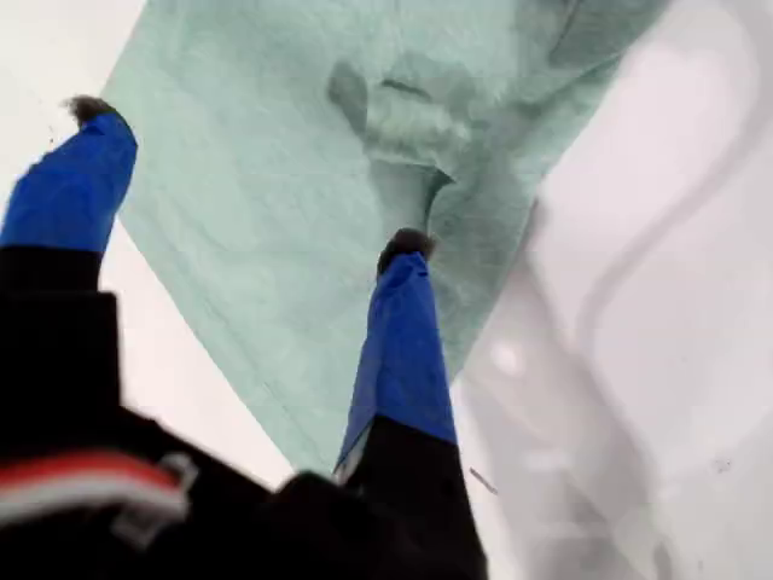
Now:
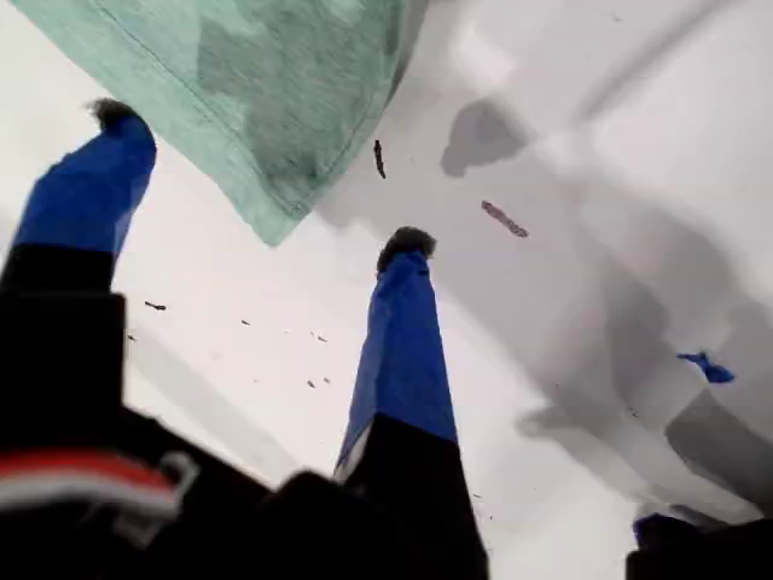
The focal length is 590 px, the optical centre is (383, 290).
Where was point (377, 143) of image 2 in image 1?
hidden
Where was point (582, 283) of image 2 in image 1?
[526, 501]
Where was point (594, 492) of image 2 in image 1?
out of view
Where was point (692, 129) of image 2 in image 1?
[572, 419]
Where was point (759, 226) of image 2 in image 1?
[614, 475]
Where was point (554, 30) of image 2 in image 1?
[501, 365]
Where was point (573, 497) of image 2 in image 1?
out of view
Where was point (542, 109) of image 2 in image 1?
[498, 400]
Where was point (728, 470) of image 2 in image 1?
out of view
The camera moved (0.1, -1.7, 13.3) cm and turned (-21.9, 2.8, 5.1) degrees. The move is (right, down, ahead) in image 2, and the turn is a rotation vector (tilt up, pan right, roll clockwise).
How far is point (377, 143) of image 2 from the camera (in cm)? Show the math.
Match in image 1: hidden, so can't triangulate
Estimated depth ≈ 16.3 cm
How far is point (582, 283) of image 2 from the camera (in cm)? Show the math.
Match in image 1: (526, 501)
Lens distortion: small
With the camera's turn undone = (526, 501) rotated by (21.9, -2.8, -5.1) degrees = (496, 255)
Disparity in x = 496 - 582 = -86 px
Pixels from centre = 496 - 383 = 113 px
Depth = (focal length · move right - pixels from centre · move ahead) / disparity = (590 · 0.1 - 113 · 13.3) / (-86) = (59 - 1502.9) / (-86) = -1443.9 / (-86) = 16.8 cm
